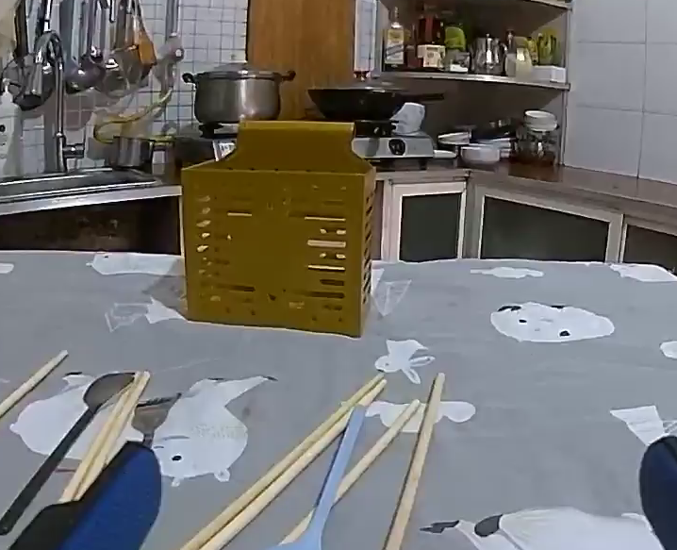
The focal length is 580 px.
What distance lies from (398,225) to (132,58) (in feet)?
3.105

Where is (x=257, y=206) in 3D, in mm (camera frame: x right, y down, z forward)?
(-64, -54, 453)

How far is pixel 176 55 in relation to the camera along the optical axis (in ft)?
5.338

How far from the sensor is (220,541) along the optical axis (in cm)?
22.6

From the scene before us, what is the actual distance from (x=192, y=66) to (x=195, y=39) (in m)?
0.092

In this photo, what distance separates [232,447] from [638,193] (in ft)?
4.620

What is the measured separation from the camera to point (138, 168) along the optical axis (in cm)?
160.0

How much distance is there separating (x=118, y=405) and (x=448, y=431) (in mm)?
201

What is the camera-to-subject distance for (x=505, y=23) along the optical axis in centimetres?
206.8

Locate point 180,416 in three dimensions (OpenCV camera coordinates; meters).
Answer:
(-0.096, 0.084, 0.333)

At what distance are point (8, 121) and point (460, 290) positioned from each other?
1444mm

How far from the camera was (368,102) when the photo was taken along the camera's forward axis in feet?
5.528

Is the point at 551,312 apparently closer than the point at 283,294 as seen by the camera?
No

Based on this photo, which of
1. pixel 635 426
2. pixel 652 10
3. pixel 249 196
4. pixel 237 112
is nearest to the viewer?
pixel 635 426

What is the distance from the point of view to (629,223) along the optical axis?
131.9 cm

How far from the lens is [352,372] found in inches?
15.61

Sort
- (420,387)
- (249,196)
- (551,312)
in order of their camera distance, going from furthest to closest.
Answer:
(551,312), (249,196), (420,387)

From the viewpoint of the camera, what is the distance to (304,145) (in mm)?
510

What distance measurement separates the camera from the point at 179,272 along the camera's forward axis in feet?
1.957

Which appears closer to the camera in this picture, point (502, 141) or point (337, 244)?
point (337, 244)

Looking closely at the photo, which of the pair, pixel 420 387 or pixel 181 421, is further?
pixel 420 387

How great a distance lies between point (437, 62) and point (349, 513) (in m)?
2.018

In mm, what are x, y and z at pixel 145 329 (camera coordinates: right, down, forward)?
(-158, 44, 457)
